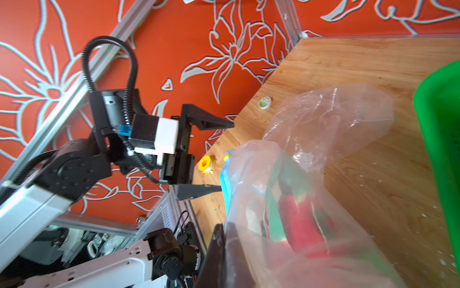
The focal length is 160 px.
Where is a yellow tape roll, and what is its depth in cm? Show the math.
Pixel: (205, 164)
Opposite edges: (205, 155), (205, 173)
Apparent span = 173 - 155 = 18 px
Physical span ≈ 6.3 cm
Depth = focal length · physical span / apparent span = 160 · 6.3 / 18 = 56.0 cm
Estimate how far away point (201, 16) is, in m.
0.49
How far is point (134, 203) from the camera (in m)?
0.66
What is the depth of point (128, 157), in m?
0.25
